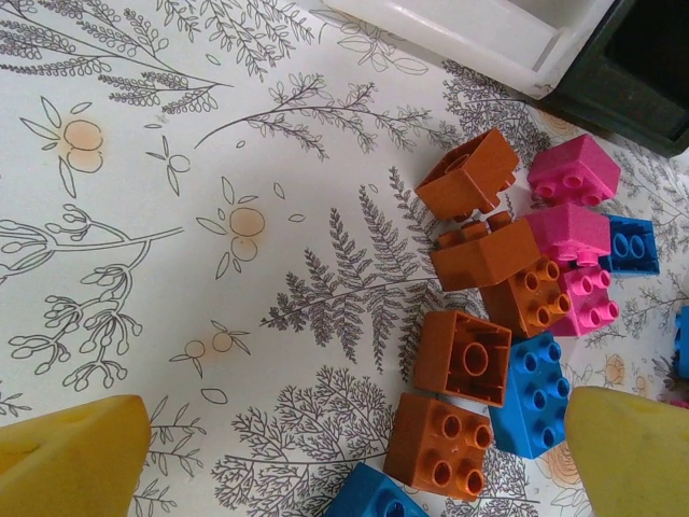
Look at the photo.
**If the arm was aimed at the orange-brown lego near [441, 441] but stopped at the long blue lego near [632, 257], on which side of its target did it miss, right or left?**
right

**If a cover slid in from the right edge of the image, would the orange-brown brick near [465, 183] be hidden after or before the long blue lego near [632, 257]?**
after

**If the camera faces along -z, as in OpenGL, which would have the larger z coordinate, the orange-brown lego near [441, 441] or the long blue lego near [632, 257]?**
the orange-brown lego

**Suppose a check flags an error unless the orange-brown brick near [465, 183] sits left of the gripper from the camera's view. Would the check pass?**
no

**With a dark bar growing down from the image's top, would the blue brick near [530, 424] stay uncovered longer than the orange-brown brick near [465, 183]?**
yes

